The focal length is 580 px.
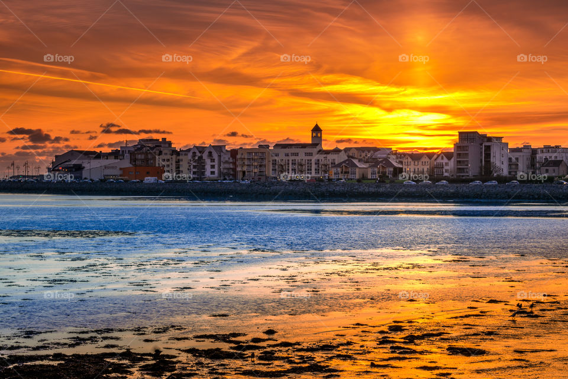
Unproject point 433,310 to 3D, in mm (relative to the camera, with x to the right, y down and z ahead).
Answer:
(3515, 2833, 13625)

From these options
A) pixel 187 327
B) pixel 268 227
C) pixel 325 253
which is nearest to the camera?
pixel 187 327

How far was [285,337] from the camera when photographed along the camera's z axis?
11.2m

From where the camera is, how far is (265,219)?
4669cm

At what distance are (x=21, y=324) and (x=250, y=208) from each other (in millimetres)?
52449

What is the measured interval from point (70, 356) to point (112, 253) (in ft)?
50.5

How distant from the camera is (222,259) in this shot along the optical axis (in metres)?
23.0

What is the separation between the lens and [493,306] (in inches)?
546

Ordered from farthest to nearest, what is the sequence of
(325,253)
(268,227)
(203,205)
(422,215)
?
(203,205) → (422,215) → (268,227) → (325,253)

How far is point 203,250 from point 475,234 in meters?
16.5

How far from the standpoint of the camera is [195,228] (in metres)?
38.2

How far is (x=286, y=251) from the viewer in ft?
84.6

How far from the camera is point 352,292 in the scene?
15836 millimetres

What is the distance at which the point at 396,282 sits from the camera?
17.6 meters

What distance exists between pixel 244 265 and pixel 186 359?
1166cm

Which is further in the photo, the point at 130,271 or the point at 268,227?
the point at 268,227

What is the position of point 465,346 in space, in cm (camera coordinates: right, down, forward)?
(327, 282, 1041)

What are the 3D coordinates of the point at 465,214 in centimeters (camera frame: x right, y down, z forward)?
(1695, 230, 5412)

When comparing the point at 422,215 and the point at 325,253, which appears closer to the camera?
the point at 325,253

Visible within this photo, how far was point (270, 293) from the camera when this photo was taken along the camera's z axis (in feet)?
52.0

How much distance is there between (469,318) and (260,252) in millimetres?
13627

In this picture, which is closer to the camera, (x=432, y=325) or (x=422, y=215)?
(x=432, y=325)

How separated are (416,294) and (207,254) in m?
11.3
